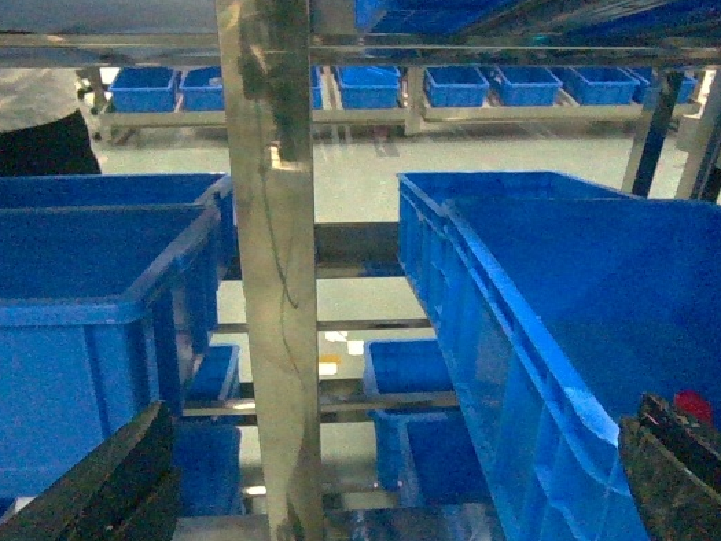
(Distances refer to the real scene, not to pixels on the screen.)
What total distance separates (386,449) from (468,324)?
54.6 centimetres

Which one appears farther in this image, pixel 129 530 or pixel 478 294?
pixel 478 294

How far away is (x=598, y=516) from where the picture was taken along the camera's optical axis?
0.282 m

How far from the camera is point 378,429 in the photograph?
1.054 meters

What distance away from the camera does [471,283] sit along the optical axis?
517 millimetres

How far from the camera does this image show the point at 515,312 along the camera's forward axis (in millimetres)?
382

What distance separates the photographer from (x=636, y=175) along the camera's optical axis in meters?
1.076

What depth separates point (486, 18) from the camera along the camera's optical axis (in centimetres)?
46.1

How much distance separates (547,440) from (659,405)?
0.849 ft

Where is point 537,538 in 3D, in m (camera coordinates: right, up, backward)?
(0.111, -0.169, -0.344)

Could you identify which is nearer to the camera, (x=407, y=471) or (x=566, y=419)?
(x=566, y=419)

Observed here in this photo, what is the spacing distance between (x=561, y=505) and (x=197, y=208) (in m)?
0.541

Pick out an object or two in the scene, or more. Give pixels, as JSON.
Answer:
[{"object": "shelf", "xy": [272, 283]}]

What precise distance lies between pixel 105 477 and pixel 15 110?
129.4 centimetres

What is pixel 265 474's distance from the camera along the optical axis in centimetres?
35.8

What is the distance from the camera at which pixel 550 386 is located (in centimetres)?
32.1

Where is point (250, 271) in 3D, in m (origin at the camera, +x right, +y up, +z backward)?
(-0.056, 0.000, -0.282)

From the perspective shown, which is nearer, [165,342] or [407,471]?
[165,342]
